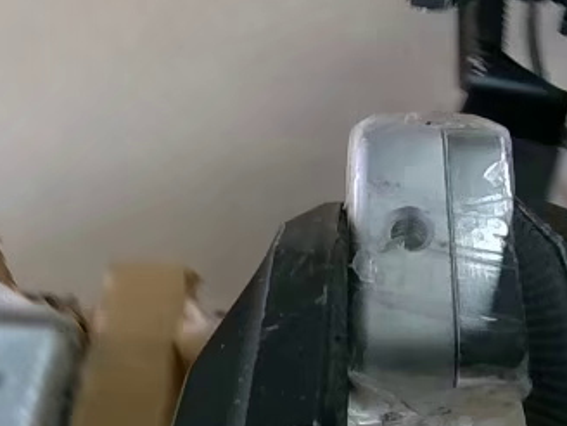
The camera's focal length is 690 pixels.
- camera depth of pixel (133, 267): 6in
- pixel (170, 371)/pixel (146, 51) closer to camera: pixel (170, 371)
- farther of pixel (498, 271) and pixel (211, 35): pixel (211, 35)
